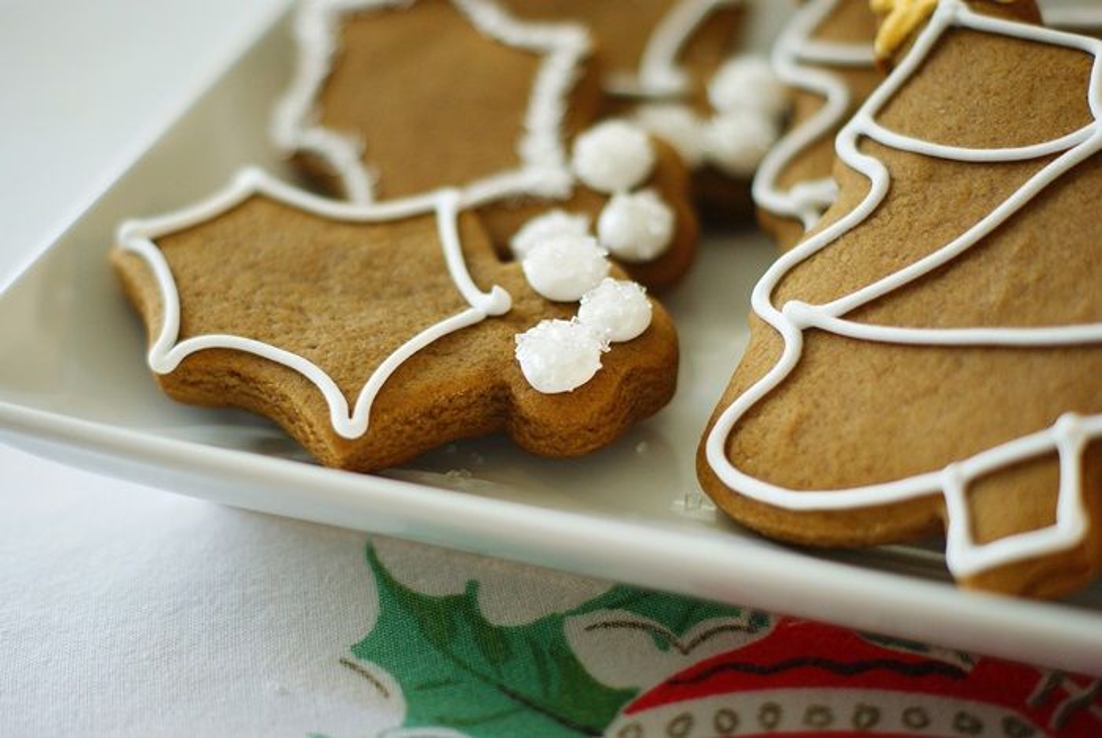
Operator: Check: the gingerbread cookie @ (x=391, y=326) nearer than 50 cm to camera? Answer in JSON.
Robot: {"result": true}
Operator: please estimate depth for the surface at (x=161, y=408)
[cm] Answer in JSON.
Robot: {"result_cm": 26.1}
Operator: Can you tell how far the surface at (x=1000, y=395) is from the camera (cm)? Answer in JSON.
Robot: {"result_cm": 22.2}
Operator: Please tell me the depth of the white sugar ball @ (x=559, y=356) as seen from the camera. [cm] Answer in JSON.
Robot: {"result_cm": 23.9}
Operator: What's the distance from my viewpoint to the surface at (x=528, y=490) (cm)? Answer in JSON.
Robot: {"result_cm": 25.1}
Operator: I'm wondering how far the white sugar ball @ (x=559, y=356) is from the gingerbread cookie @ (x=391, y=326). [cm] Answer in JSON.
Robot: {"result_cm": 2.7}
